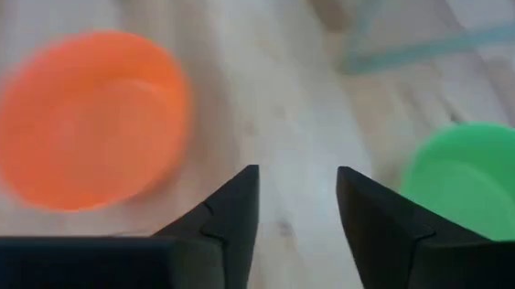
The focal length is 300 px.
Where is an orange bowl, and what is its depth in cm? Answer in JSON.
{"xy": [92, 110], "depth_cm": 22.4}
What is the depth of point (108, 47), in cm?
20.1
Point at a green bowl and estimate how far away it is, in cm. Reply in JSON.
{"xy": [483, 174], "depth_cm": 19.8}
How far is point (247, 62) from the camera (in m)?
0.248
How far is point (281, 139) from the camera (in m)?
0.222
